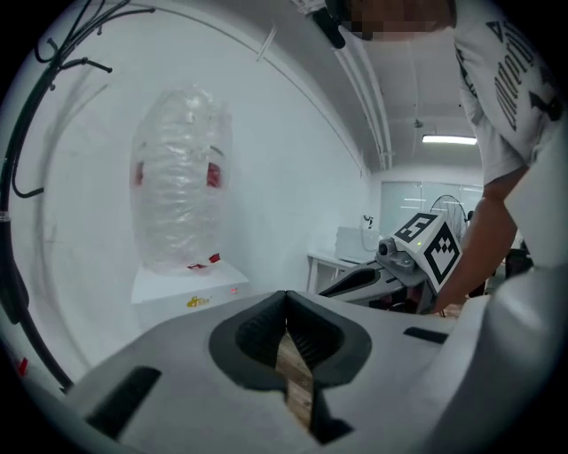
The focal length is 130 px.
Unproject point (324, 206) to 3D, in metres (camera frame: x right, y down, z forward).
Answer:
(0.392, -0.197, 1.271)

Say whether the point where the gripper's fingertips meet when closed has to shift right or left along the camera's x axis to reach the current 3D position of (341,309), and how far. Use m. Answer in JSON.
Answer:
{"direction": "right", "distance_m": 0.027}

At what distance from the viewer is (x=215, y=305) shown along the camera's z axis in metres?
0.28

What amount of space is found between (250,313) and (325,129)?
164.4 cm

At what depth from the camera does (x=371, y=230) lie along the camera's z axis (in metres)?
0.81

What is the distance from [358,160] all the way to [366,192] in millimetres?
855

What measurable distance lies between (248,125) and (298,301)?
2.708 feet

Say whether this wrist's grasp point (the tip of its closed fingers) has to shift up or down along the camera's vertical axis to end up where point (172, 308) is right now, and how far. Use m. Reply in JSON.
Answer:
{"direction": "down", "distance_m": 0.121}

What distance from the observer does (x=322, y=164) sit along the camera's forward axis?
1.20 m

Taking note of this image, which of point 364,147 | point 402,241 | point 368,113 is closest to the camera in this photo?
point 402,241

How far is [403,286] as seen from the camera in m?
0.11

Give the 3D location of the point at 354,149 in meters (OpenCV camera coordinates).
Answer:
(1.204, -1.320, 1.960)

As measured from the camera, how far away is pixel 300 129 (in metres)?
0.93

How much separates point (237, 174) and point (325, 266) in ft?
3.61

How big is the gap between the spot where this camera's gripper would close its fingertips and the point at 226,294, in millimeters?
283

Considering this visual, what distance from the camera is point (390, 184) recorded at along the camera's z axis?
2.83 meters

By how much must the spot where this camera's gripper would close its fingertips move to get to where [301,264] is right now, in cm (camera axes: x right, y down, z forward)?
(13.2, 26.2, 95.6)

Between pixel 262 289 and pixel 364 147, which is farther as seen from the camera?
pixel 364 147

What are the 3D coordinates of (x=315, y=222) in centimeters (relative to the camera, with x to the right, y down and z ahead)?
(27.8, -3.7, 117.1)

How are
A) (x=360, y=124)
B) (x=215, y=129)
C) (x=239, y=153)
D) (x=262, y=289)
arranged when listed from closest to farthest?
(x=215, y=129)
(x=239, y=153)
(x=262, y=289)
(x=360, y=124)

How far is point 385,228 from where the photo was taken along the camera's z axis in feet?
9.44

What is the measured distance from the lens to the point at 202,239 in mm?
300

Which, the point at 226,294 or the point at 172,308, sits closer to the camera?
the point at 172,308

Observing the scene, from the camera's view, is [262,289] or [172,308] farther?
[262,289]

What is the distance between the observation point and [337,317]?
0.200ft

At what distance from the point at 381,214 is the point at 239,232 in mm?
3573

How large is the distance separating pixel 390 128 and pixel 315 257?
354.4 cm
